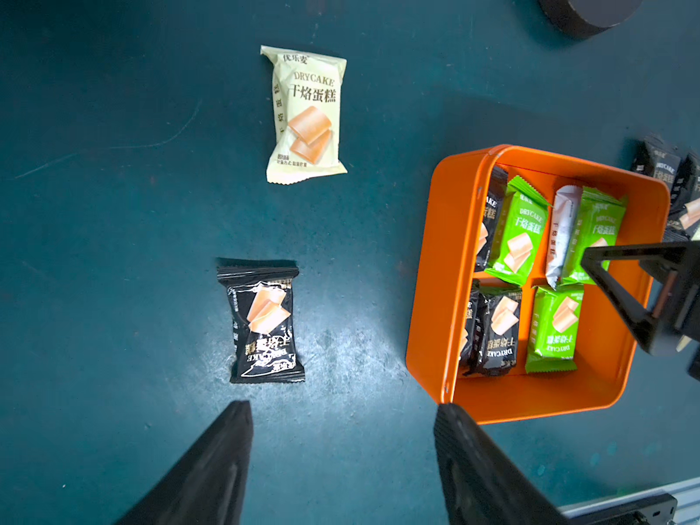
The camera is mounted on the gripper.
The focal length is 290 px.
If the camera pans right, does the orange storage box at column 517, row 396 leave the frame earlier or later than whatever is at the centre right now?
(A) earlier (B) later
B
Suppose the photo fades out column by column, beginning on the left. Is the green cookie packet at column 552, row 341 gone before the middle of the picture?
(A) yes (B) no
B
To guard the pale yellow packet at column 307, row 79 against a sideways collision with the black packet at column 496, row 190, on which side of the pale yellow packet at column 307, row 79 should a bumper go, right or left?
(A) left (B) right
B
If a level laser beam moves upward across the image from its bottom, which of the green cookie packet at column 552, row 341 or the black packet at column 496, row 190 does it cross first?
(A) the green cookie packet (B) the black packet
A
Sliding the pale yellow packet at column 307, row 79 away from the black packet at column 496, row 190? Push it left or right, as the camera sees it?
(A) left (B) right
A
